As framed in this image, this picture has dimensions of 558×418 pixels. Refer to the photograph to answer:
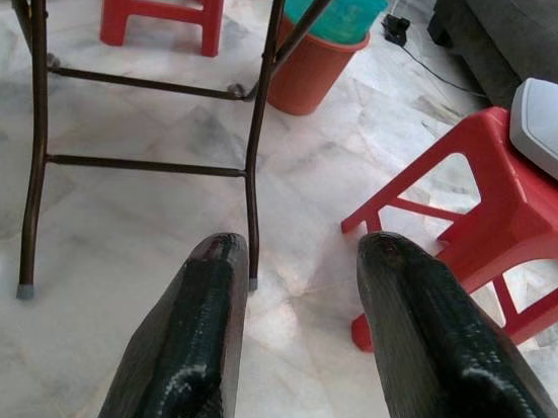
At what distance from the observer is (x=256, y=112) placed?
0.763 metres

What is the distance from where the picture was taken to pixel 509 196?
23.99 inches

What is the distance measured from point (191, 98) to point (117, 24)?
11.87 inches

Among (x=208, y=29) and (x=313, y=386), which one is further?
(x=208, y=29)

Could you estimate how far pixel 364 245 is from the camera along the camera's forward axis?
3.80 inches

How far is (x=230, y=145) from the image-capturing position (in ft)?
3.360

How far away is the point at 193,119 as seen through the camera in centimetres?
102.9

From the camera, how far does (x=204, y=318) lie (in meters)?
0.063

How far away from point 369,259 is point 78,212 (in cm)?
84.5

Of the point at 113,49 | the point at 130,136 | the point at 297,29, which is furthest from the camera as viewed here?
the point at 113,49

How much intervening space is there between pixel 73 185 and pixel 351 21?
0.741 meters

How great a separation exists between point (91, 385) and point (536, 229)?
724mm

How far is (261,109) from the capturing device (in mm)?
761

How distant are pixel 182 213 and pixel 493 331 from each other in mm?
862

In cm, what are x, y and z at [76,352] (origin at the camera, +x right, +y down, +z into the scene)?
(-34.4, 24.4, 67.7)

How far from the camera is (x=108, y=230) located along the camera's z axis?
818 millimetres

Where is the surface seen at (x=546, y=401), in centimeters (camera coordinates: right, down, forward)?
(3.7, 2.7, 5.7)

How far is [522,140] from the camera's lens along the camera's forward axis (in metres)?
0.633

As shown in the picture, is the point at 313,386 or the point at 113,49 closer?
the point at 313,386

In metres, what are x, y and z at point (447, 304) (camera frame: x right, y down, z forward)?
(0.027, 0.015, 0.066)

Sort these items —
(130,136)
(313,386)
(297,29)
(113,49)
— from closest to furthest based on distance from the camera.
1. (297,29)
2. (313,386)
3. (130,136)
4. (113,49)

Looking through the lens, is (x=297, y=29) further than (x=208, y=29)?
No

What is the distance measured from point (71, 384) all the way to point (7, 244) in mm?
289
